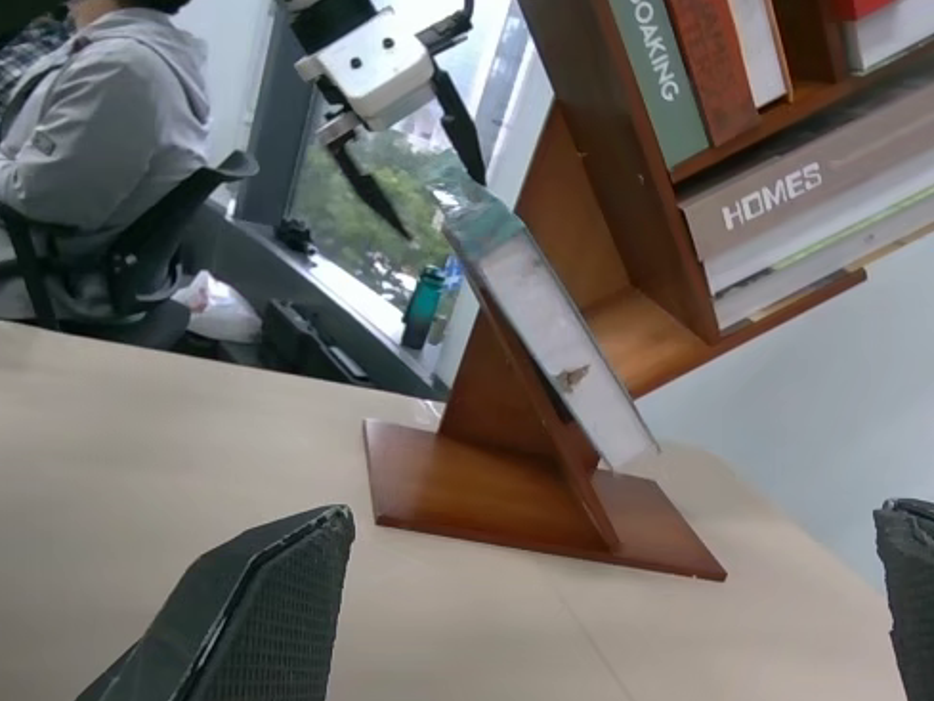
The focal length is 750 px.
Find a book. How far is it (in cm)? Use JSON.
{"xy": [673, 86], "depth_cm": 44.0}
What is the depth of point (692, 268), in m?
0.484
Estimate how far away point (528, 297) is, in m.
0.429
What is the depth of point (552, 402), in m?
0.495
